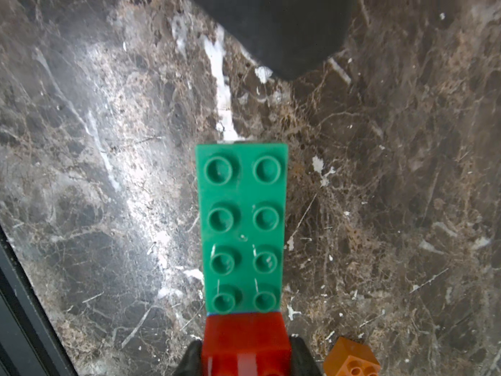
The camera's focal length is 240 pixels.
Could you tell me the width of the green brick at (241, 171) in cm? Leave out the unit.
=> 3.0
